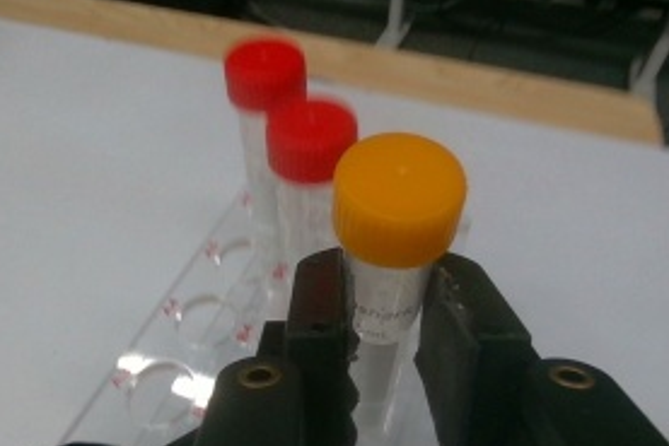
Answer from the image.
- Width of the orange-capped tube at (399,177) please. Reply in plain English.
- Best guess: 1.5 cm.
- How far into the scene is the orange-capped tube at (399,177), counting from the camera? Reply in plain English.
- Its depth is about 6.8 cm.
